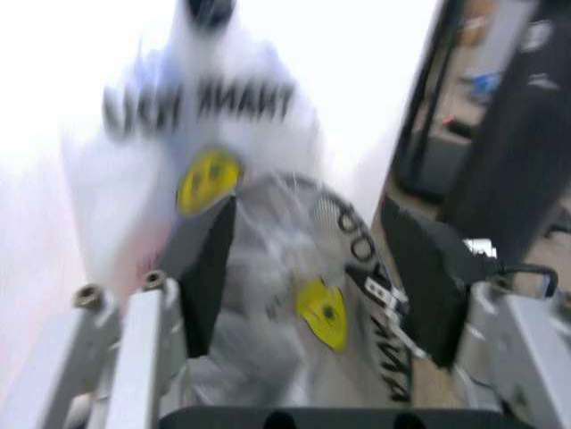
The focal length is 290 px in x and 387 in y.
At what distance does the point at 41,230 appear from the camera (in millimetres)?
315

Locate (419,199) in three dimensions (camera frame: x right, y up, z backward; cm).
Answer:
(51.6, 4.6, -110.3)

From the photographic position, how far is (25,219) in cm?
30.3

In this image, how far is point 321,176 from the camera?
1.958ft

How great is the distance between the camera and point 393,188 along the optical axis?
1162mm

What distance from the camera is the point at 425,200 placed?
1.092 m

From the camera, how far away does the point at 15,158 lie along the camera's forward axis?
27.9 cm

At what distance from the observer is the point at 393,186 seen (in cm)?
116.6

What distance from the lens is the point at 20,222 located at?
30.1 cm

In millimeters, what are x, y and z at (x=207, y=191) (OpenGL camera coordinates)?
(-106, 25, -399)

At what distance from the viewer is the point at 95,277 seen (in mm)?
308

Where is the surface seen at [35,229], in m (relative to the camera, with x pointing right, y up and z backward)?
(-0.271, -0.011, -0.311)
